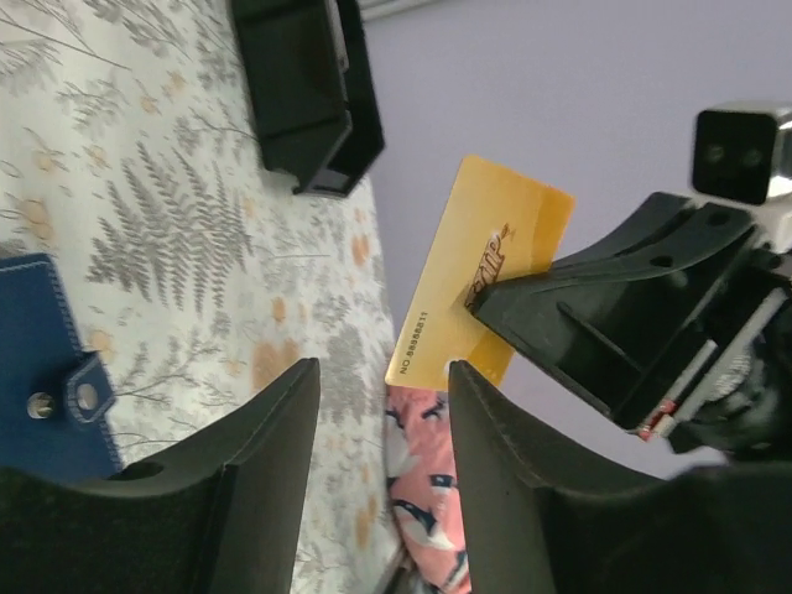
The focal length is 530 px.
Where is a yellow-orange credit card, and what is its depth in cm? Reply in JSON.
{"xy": [504, 219], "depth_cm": 19.1}
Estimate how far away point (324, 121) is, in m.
0.401
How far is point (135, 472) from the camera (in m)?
0.072
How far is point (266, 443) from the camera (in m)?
0.086
